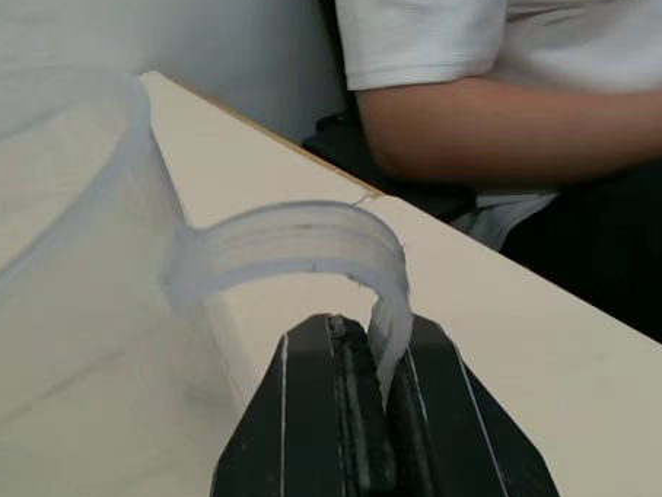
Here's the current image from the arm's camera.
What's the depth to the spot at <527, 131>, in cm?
45.8 centimeters
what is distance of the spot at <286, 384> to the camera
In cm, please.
6.7 centimeters
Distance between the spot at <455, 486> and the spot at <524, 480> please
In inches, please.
0.3 inches
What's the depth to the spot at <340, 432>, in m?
0.061 meters
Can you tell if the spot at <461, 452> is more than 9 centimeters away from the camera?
No
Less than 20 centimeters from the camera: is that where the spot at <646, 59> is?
No
